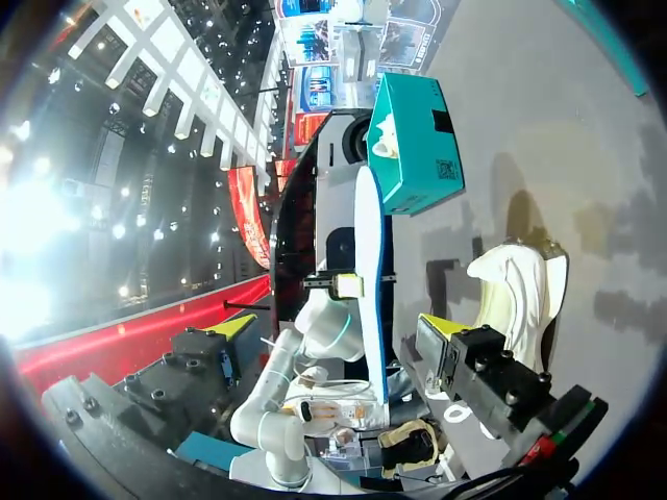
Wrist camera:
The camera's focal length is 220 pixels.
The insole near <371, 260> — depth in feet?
0.7 ft
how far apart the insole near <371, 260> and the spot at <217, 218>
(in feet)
21.6 ft
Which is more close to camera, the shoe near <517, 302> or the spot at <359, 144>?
the shoe near <517, 302>
